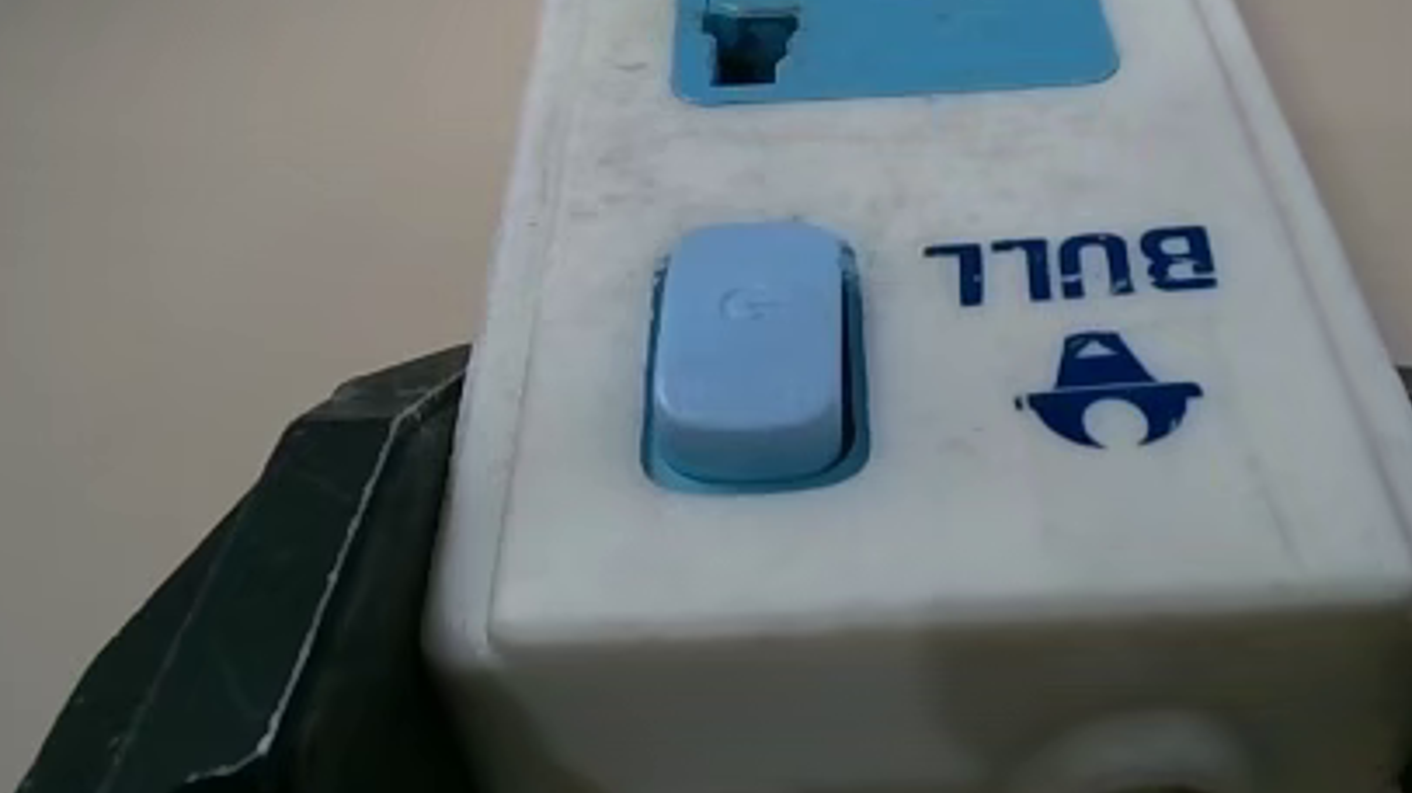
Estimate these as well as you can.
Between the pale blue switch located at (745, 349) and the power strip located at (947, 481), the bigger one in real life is the power strip.
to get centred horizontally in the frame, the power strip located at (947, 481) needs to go left.
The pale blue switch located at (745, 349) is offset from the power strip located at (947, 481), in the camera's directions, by 11 mm left, 7 mm up and 3 mm forward.
